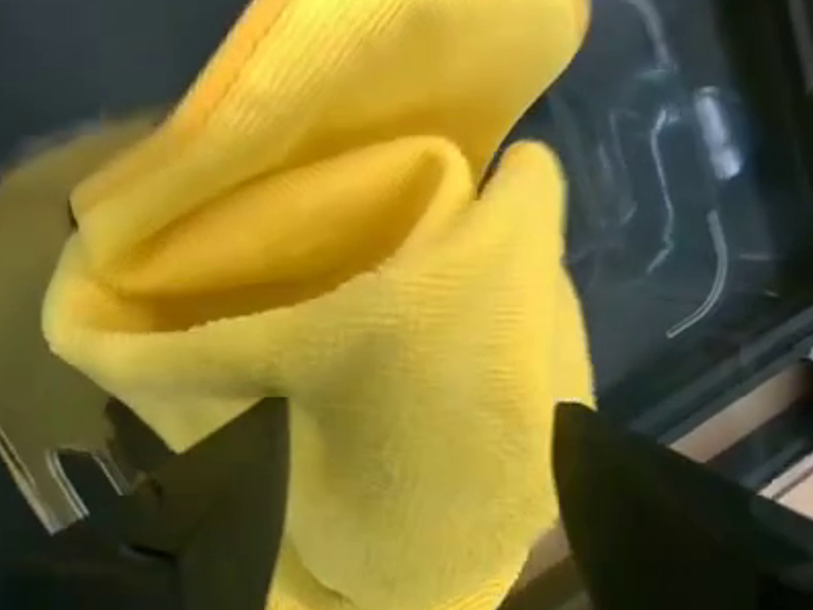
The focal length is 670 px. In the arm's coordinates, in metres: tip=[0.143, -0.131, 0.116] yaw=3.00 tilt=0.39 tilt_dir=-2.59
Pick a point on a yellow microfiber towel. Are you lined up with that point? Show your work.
Yellow microfiber towel: at (363, 289)
Spot straight below the gripper: (431, 422)
Gap right in the image ≈ -0.014 m
Gap up in the image ≈ 0.022 m
Image right, in the arm's axes = (cos(yaw), sin(yaw)) = (cos(3.00), sin(3.00)) = (-0.990, 0.141)
Image up, in the arm's axes = (-sin(yaw), cos(yaw)) = (-0.141, -0.990)
Move = gap right · image right + gap up · image up = -0.014 · (-0.990, 0.141) + 0.022 · (-0.141, -0.990) = (0.011, -0.024) m
Target = tip + move = (0.143, -0.131) + (0.011, -0.024) = (0.154, -0.155) m
Distance to move = √(0.011² + (-0.024)²) = 0.026 m
Lined up (within 0.02 m)? 0.026 ≥ 0.02, so no
